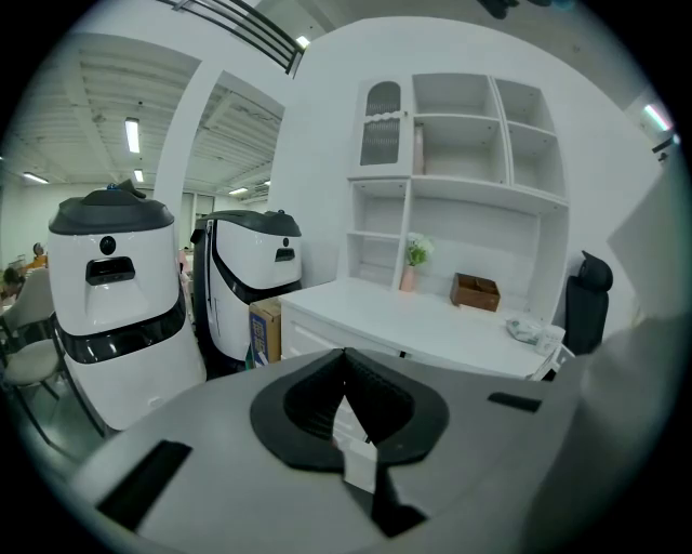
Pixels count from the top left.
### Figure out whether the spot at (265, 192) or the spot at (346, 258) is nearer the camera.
The spot at (346, 258).

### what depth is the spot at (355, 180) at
27.6 in.

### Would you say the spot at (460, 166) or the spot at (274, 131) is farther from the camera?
The spot at (274, 131).

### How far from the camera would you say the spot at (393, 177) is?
24.2 in.

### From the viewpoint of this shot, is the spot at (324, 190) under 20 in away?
No.

